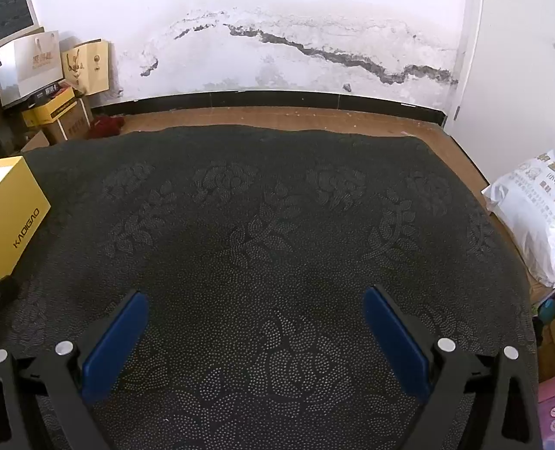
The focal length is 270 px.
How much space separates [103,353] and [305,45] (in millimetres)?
1614

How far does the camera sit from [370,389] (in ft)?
0.647

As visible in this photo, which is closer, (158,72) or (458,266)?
(458,266)

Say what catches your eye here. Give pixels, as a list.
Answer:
- open yellow cardboard box [2, 221]

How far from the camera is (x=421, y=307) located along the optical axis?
0.251 metres

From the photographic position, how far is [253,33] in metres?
1.195

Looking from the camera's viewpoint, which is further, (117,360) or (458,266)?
(458,266)

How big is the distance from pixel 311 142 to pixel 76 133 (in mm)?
1484

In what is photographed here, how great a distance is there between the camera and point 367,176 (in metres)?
0.391

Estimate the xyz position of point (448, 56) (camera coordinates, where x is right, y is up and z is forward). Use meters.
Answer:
(1.154, 1.074, 1.202)

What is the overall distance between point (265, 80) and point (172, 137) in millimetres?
1202

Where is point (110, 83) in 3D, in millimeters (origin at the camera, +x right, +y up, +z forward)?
(-1080, 937, 1308)

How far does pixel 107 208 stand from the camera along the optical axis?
326mm

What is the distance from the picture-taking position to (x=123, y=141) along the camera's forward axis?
0.448 metres

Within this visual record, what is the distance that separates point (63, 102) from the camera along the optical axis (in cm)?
96.2

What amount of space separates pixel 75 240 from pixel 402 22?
5.851ft

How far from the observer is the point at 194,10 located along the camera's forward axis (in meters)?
1.054

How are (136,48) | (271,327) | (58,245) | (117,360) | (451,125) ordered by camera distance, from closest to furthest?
(117,360) → (271,327) → (58,245) → (136,48) → (451,125)
